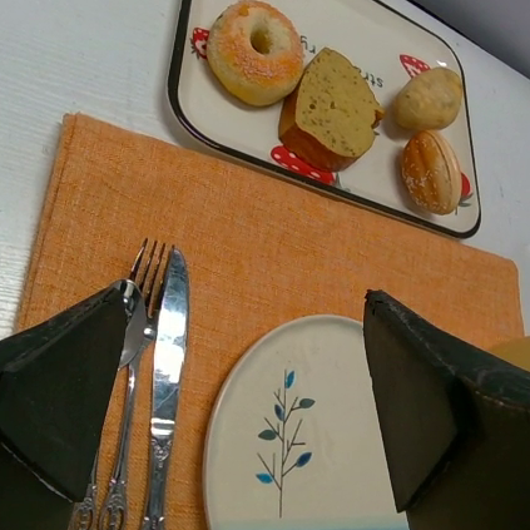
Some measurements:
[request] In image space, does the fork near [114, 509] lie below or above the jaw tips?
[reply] In the image, the fork near [114, 509] is below the jaw tips.
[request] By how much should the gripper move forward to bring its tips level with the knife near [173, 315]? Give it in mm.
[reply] That'd be 84 mm.
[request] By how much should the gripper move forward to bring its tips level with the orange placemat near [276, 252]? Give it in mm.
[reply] That'd be 151 mm.
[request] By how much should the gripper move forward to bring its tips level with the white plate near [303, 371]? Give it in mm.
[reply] That'd be 71 mm.
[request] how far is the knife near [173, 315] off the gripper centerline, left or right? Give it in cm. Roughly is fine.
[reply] Should be 5 cm left.
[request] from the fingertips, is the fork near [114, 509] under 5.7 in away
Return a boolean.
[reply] False
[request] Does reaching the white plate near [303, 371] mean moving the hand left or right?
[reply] I'm going with right.
